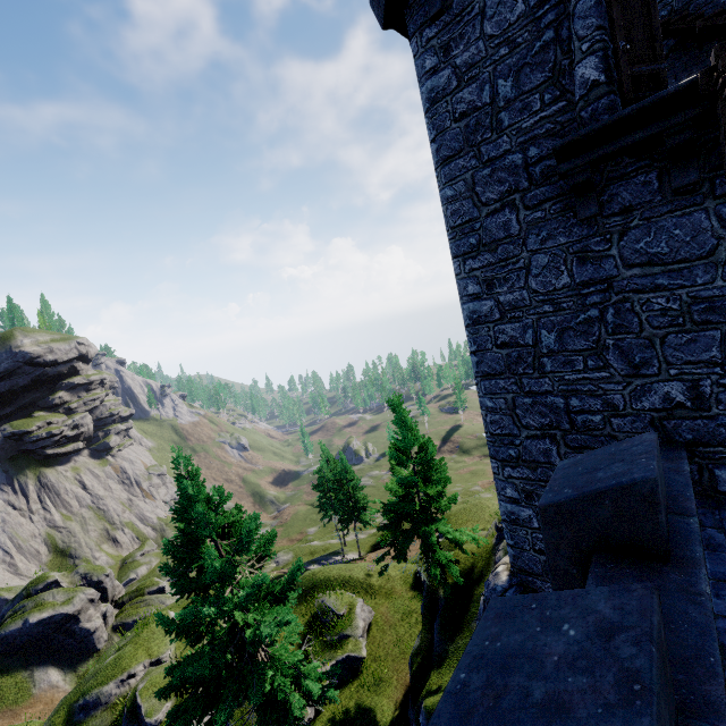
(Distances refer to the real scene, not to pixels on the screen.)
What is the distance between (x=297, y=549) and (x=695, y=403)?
193 feet

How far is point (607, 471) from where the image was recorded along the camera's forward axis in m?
4.36

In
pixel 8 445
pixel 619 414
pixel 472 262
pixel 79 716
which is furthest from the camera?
pixel 8 445

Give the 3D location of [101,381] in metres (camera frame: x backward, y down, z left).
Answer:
(-72.88, 3.76, 52.49)

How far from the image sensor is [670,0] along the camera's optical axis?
1070 centimetres

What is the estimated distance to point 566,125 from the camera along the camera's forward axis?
6480 mm

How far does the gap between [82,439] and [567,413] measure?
8183 centimetres

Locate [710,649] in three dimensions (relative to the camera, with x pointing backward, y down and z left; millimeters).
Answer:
(-2898, 2287, -2776)

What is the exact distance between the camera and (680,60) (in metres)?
11.0

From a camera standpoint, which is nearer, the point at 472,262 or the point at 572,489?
the point at 572,489

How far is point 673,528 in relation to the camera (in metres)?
4.32

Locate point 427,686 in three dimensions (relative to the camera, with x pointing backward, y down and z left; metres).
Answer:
(-13.56, 12.10, -2.39)

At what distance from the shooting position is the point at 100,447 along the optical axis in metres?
69.6

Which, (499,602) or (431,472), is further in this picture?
(431,472)

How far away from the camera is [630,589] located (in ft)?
8.20

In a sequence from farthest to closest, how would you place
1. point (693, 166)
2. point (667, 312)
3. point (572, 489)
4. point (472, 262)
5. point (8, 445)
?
point (8, 445) → point (472, 262) → point (667, 312) → point (693, 166) → point (572, 489)

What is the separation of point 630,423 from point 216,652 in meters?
12.2

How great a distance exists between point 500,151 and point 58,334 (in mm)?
85395

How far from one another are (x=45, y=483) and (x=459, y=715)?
76.9 meters

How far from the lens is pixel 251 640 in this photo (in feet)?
34.9

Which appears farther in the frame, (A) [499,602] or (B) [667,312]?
(B) [667,312]

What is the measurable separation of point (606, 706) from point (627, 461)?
3.15 meters

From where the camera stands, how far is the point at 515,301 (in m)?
7.73
